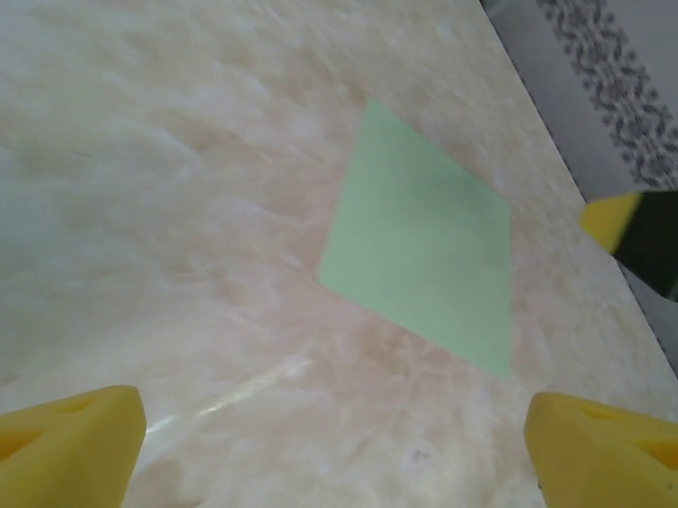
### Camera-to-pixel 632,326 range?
19.9 inches

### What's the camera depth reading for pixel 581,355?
16.3 inches

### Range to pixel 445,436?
11.1 inches

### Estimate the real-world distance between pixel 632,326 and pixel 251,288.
19.6 inches

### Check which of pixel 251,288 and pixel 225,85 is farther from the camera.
pixel 225,85

